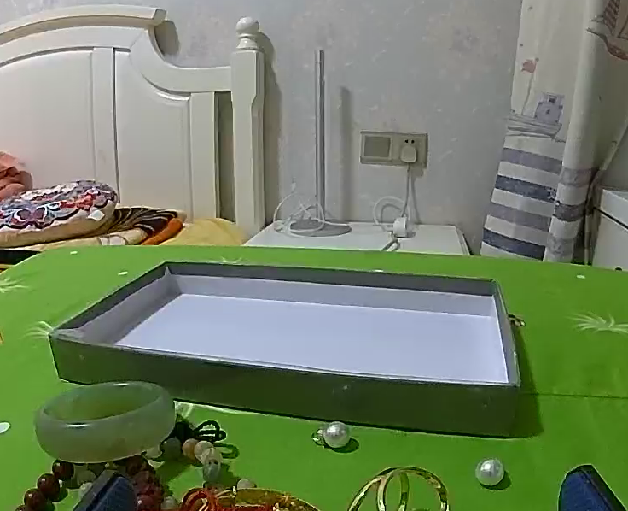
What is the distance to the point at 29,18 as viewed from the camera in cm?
136.5

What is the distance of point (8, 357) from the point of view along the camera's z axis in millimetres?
356

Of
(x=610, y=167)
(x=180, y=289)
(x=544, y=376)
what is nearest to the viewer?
(x=544, y=376)

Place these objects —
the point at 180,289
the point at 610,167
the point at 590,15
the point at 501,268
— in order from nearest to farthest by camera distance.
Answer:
the point at 180,289 < the point at 501,268 < the point at 590,15 < the point at 610,167

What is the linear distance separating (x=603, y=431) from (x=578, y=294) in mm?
242

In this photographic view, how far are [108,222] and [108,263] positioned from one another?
70.2cm

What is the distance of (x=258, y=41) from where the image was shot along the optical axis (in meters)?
1.33

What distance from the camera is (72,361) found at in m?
0.31

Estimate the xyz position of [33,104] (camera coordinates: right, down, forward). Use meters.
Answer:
(-0.894, -0.507, 1.472)

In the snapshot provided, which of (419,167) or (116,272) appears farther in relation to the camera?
(419,167)

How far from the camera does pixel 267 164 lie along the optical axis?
1438mm

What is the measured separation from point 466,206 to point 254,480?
1240 millimetres

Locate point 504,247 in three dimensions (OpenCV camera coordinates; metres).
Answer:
(0.392, -0.024, 1.042)

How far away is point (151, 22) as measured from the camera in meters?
1.33

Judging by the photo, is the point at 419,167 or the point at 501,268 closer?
the point at 501,268

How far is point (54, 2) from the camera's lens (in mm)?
1421

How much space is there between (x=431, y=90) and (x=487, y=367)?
112.3cm

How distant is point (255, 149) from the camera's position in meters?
1.39

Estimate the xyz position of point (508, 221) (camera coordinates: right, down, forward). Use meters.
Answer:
(0.397, -0.077, 1.036)

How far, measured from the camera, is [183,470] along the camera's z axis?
0.24 m

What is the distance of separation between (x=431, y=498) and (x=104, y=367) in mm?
211

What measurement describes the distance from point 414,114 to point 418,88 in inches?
2.85

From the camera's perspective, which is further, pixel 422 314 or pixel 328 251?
pixel 328 251
